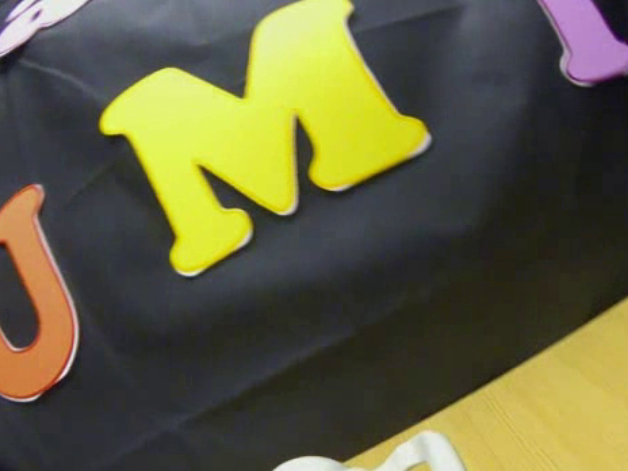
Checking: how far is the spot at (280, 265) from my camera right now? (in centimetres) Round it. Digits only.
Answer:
52
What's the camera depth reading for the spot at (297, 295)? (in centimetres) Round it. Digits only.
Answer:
52
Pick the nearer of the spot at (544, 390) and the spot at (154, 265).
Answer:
spot at (544, 390)
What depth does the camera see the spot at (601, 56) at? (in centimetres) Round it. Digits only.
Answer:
46
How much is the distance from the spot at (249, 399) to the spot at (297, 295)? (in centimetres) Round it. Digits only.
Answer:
17
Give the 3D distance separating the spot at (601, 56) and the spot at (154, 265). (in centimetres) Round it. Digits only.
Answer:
67
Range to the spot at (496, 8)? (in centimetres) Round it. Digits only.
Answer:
48
